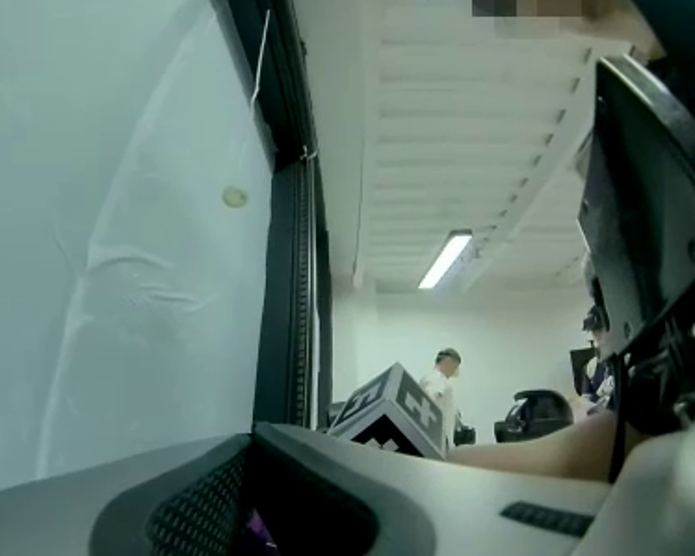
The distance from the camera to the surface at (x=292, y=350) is 0.476 m.
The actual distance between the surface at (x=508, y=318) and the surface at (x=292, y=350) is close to 4.320 m.
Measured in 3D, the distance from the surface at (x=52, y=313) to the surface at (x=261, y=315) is 0.406 m.
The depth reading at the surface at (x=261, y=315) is 0.490 m.
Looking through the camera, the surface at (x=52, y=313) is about 0.087 m away.
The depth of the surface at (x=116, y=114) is 0.137 m.
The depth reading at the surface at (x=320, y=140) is 1.832 m.
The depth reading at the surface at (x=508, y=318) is 4.035 m.
